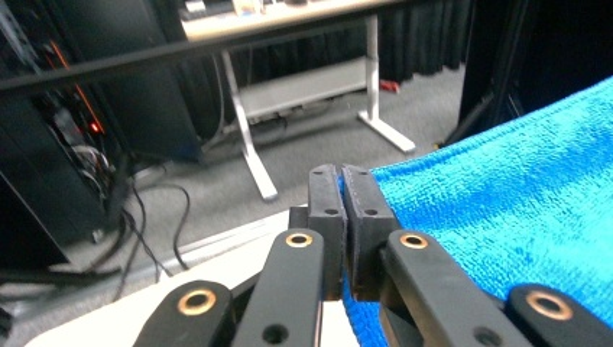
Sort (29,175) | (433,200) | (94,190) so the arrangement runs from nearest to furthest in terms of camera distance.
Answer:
(433,200)
(29,175)
(94,190)

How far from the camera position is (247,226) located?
130.8cm

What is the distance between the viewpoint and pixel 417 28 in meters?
2.118

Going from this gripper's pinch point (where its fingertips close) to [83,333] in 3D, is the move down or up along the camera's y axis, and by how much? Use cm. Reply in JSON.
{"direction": "down", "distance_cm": 16.0}

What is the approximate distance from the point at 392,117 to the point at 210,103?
3.515 ft

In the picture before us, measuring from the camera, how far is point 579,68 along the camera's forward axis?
43.42 inches

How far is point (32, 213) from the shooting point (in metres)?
0.997

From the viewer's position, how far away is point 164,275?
3.827 ft

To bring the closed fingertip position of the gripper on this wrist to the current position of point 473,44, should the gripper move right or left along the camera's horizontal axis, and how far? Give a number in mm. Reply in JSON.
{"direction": "right", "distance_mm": 647}

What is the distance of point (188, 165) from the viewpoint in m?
1.724

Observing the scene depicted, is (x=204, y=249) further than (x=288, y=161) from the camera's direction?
No

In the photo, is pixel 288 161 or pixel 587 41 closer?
pixel 587 41

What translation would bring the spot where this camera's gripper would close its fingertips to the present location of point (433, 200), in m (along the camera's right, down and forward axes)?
(0.056, 0.006, 0.050)

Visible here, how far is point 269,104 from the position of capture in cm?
158.0

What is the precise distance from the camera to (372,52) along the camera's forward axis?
1603 millimetres

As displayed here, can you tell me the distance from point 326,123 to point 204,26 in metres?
1.029

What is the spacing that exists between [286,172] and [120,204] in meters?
0.759

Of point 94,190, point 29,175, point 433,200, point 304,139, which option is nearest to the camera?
point 433,200

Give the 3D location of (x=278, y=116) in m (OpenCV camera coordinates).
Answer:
(-0.186, -0.374, 2.048)

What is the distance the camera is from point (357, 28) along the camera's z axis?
1945 millimetres

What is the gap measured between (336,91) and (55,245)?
1377 millimetres

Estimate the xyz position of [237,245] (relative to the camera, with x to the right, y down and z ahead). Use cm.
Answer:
(-27.3, 28.2, 124.1)

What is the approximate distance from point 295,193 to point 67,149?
98.4 centimetres

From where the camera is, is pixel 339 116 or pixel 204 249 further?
pixel 339 116

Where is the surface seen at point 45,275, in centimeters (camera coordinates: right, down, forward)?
(-89.4, 34.8, 106.5)

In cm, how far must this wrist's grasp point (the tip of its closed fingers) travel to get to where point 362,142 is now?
162.8

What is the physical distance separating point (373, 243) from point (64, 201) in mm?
1382
